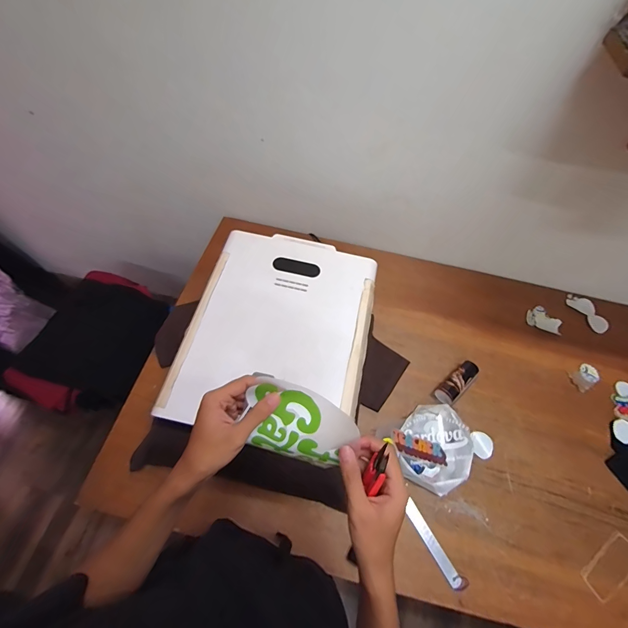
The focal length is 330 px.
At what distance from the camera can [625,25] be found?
20.37 inches

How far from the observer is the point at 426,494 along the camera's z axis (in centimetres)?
76.4

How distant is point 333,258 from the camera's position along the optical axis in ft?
2.814

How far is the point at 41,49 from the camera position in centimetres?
105.3

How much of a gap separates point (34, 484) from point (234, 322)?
4.543 ft

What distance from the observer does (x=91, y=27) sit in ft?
3.375

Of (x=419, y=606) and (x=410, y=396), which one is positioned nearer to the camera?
(x=410, y=396)

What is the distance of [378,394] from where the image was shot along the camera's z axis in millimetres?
876

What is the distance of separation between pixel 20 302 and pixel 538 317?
2312 mm

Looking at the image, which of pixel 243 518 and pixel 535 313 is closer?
pixel 243 518

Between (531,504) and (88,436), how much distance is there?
165.0cm

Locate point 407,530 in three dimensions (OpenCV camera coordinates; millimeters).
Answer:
(201, 465, 706)

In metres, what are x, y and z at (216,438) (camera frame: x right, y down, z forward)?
(-0.102, 0.131, 0.346)

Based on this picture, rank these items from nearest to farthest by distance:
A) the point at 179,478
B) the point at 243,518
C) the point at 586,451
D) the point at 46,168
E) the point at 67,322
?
the point at 179,478
the point at 243,518
the point at 586,451
the point at 67,322
the point at 46,168

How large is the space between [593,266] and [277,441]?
3.524 feet

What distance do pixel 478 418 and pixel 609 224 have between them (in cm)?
60.9

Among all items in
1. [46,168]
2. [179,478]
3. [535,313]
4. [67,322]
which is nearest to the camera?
[179,478]

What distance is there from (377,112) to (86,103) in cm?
114.2

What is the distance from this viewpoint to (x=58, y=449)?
1.434 metres

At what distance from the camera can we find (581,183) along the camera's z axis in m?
0.829

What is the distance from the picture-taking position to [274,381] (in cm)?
37.3

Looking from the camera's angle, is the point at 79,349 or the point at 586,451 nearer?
the point at 586,451

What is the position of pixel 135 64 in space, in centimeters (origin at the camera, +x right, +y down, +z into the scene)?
(-64.8, -90.5, 119.0)
